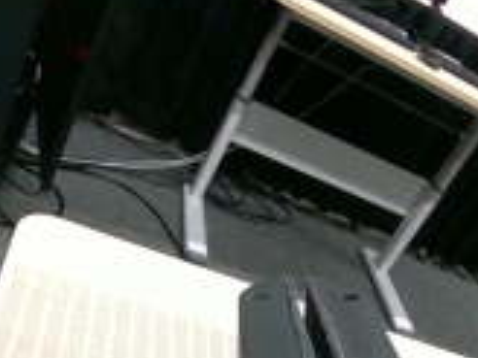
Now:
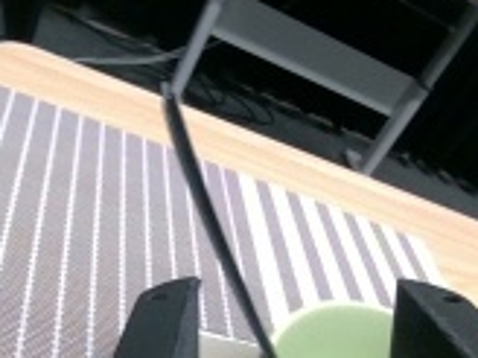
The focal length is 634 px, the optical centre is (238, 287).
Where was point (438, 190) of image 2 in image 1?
[455, 286]
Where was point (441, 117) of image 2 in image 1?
[456, 215]
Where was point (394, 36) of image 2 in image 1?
[408, 141]
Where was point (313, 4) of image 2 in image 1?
[329, 112]
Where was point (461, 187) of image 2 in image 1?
out of view
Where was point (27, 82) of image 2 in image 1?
[48, 258]
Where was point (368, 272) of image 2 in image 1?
out of view
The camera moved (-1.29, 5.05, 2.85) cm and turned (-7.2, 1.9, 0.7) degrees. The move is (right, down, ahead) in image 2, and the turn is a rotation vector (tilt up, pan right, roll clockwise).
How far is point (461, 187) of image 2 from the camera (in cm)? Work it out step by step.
Match in image 1: out of view, so can't triangulate
Estimated depth ~ 265.9 cm
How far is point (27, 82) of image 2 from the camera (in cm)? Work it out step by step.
Match in image 1: (48, 258)
Lens distortion: small
With the camera's turn undone = (48, 258) rotated by (7.2, -1.9, -0.7) degrees = (21, 179)
Disparity in y = 179 - 82 = 97 px
Pixels from centre = 179 - 287 = -108 px
Depth = (focal length * move down - pixels from centre * move ahead) / disparity = (634 * 5.05 - (-108) * 2.85) / 97 = (3201.7 - (-307.8)) / 97 = 3509.5 / 97 = 36.2 cm
